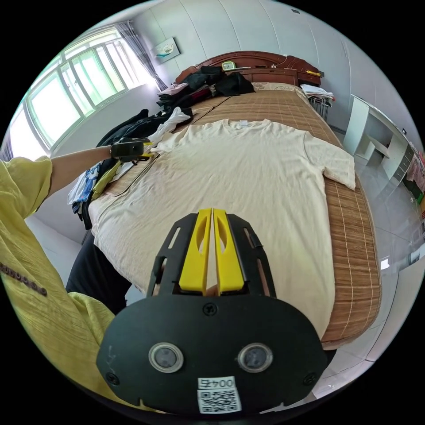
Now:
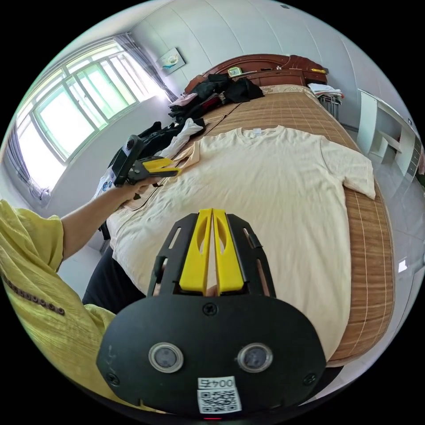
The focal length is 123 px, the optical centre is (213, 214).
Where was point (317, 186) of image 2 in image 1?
[298, 174]
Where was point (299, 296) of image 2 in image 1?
[282, 272]
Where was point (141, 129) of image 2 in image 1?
[128, 116]
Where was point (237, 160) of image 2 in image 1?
[222, 148]
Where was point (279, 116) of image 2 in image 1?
[267, 111]
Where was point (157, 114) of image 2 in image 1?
[145, 102]
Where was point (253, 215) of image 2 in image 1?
[234, 197]
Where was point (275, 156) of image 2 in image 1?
[258, 146]
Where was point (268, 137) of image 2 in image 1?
[254, 129]
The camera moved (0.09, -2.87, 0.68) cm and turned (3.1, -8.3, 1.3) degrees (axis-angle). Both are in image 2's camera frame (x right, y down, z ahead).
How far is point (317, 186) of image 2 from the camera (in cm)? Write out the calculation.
Same point in image 1: (298, 174)
Lens distortion: too large to triangulate
Depth by eye: about 24.0 cm
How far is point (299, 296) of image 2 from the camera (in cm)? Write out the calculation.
Same point in image 1: (282, 272)
Lens distortion: too large to triangulate
Depth by eye: about 14.3 cm
